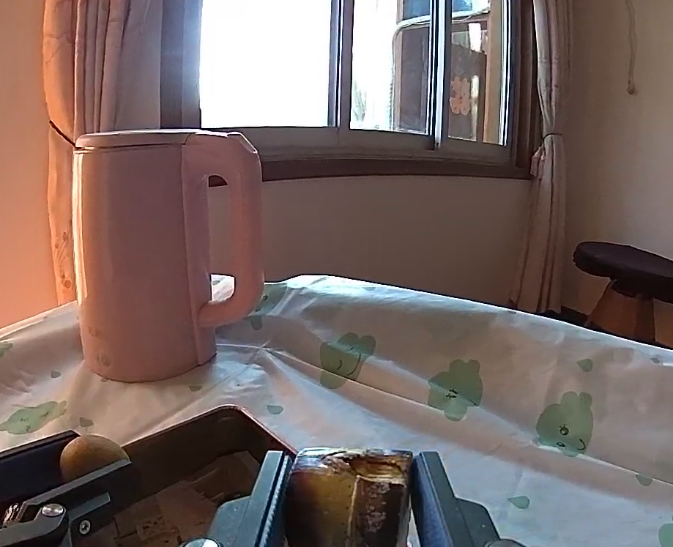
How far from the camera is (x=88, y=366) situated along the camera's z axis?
1.229ft

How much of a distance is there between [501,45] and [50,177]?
2021 millimetres

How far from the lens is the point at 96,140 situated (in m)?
0.316

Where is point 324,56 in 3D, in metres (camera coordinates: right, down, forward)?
(-0.044, -0.729, 1.374)

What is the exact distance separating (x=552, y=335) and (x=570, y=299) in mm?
2168

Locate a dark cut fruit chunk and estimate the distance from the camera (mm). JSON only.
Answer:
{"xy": [351, 504], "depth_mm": 96}

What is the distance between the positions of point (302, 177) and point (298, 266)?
0.903ft

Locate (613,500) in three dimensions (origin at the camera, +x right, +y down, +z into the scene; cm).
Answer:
(18.0, 13.8, 22.1)

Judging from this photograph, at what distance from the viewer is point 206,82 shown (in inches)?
45.41

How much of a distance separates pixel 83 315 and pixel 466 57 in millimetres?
1954

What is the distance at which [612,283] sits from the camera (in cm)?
172.5

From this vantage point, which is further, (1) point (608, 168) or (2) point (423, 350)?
(1) point (608, 168)

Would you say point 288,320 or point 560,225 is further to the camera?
point 560,225

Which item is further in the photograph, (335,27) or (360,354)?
(335,27)

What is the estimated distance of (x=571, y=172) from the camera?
219.3 centimetres

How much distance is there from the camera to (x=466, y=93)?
6.099 feet

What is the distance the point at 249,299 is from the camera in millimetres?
373

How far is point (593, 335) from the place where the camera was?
1.061ft
